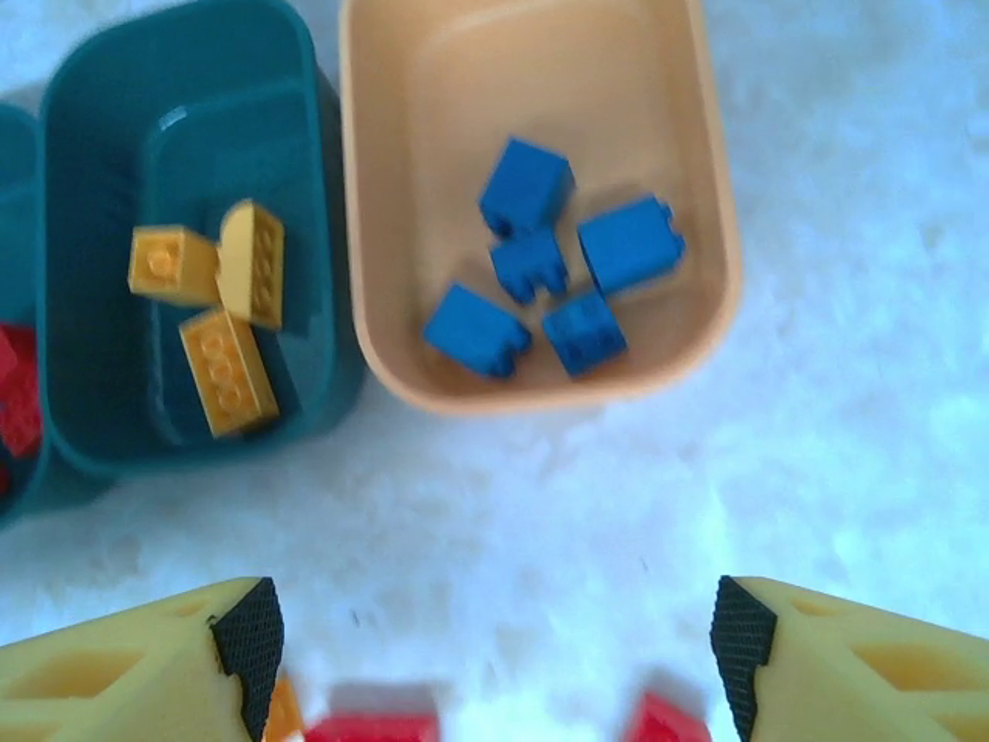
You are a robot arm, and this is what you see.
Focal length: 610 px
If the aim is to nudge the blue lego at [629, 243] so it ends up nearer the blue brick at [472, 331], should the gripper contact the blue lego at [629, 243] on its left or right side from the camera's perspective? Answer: right
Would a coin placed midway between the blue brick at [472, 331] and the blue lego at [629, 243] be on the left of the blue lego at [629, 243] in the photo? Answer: yes
